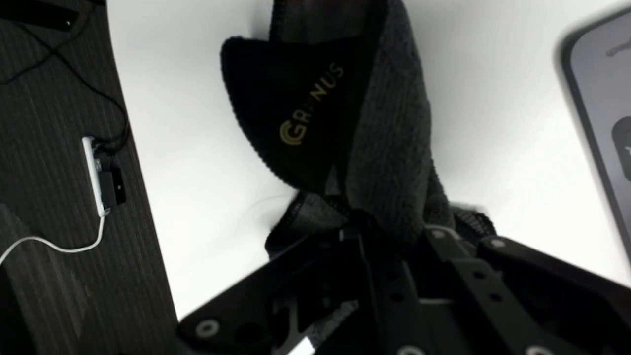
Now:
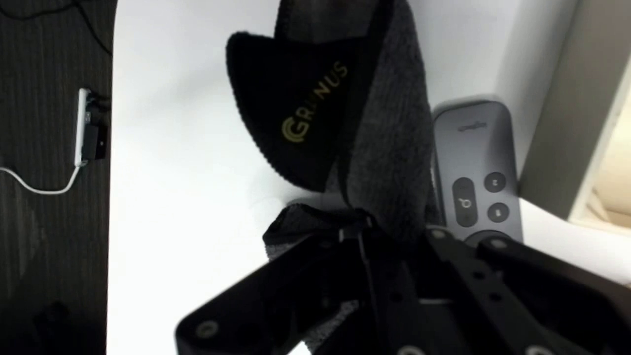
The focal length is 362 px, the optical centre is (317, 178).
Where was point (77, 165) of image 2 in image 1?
[101, 216]
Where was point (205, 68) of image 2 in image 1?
hidden
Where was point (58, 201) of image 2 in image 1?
[93, 256]
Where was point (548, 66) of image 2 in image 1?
out of view
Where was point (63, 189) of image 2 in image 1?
[94, 242]
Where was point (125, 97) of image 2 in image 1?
[149, 131]
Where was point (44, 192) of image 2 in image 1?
[77, 250]
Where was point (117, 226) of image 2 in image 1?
[181, 290]
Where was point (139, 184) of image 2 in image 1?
[194, 234]
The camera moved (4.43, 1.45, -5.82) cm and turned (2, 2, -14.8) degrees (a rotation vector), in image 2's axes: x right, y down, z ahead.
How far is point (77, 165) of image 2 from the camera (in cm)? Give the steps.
Same point in image 1: (101, 216)
Lens distortion: small
With the camera's turn undone = (101, 216) rotated by (-2, -2, 14.8) degrees = (79, 170)
Shift in y = 170 - 165 = 5 px, too small to triangulate
Estimated depth ~ 108.5 cm
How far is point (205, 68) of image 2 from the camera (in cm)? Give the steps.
Same point in image 1: hidden, so can't triangulate
Estimated depth ~ 24.0 cm
